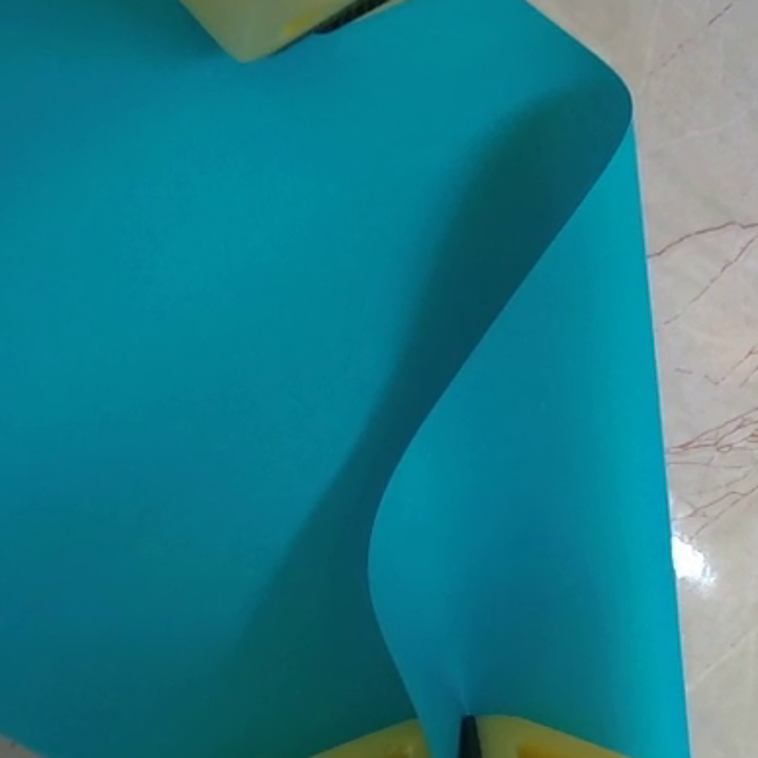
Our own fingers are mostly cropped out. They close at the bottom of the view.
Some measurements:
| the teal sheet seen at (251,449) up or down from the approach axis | up |
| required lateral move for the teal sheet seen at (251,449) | left |
